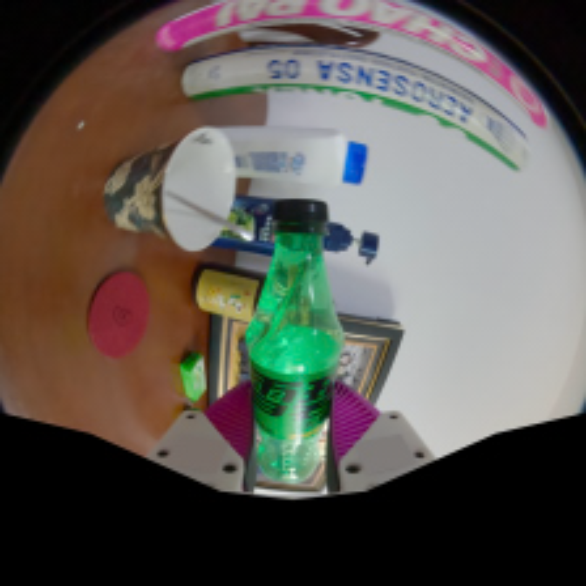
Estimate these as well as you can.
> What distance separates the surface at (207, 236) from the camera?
Approx. 6.8 inches
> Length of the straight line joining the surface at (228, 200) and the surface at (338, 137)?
Approx. 5.0 inches
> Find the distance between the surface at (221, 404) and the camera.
Approx. 4.4 inches
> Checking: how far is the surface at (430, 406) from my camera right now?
Approx. 18.4 inches
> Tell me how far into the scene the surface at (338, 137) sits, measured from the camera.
Approx. 7.4 inches
